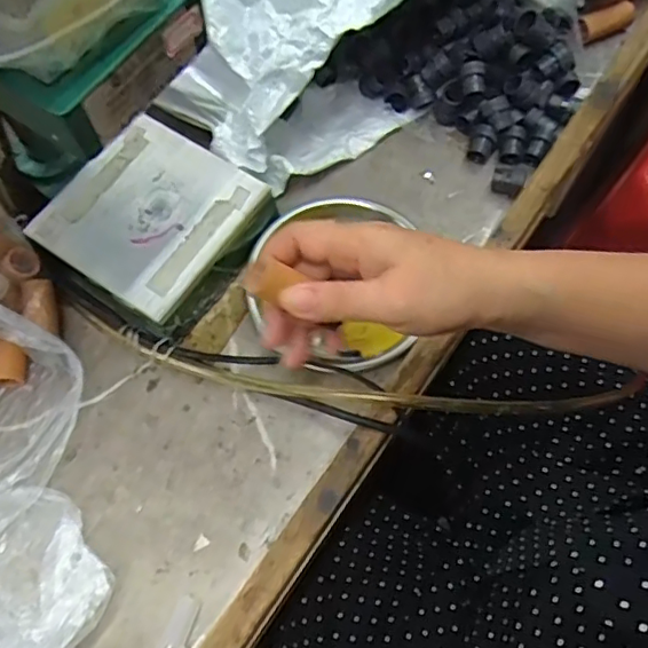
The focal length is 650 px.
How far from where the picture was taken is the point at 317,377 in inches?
16.06

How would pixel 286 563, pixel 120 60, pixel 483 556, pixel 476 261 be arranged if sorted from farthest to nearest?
1. pixel 483 556
2. pixel 286 563
3. pixel 476 261
4. pixel 120 60

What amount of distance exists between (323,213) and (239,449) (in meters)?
0.18

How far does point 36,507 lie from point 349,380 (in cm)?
21.0

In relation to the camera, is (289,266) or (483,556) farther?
(483,556)

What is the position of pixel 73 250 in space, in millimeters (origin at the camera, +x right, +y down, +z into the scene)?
(-168, -49, 434)

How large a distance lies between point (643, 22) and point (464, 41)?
6.10 inches

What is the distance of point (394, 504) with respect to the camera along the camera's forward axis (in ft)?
1.88

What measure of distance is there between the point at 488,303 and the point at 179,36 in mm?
196

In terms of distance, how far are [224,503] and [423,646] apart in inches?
6.70

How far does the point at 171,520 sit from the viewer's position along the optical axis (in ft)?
1.33

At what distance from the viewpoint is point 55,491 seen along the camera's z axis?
404 mm

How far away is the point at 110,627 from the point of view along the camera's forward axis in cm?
38.1

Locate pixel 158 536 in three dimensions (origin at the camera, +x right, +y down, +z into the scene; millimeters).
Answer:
(-103, 132, 403)

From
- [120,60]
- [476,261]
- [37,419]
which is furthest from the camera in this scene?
[37,419]

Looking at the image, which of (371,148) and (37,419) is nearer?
(37,419)

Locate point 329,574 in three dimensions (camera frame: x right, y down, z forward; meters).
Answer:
(0.004, 0.189, 0.489)

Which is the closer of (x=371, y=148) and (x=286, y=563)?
(x=286, y=563)

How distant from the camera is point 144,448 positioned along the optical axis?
428mm

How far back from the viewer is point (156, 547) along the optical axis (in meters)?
0.40

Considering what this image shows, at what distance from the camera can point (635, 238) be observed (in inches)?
28.13

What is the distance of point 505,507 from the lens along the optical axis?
492 millimetres

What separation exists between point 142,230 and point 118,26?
0.17 meters
